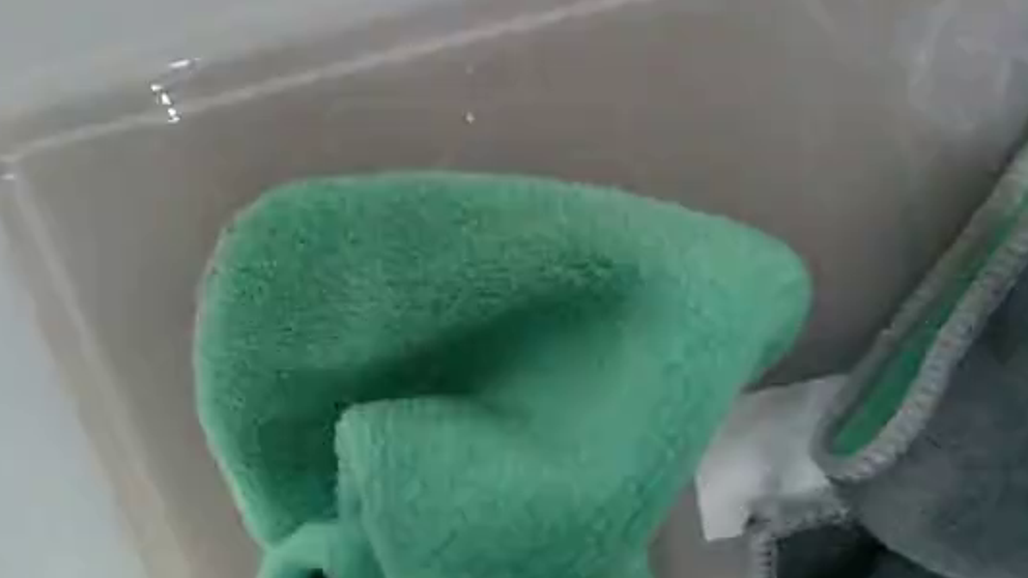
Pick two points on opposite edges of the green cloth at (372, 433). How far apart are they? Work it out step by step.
True span ≈ 8.6 cm
Opposite edges: (193, 359), (648, 548)
Span in pixels = √((648 − 193)² + (548 − 359)²) = 493 px
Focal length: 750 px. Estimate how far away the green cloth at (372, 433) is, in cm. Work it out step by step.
Distance from the camera = focal length × true span / span in pixels = 750 × 8.6 / 493 = 13.1 cm
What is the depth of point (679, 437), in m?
0.122
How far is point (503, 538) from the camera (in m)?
0.114
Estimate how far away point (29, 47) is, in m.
0.146
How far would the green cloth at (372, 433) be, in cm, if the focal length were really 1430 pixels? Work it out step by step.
Distance from the camera = focal length × true span / span in pixels = 1430 × 8.6 / 493 = 24.9 cm
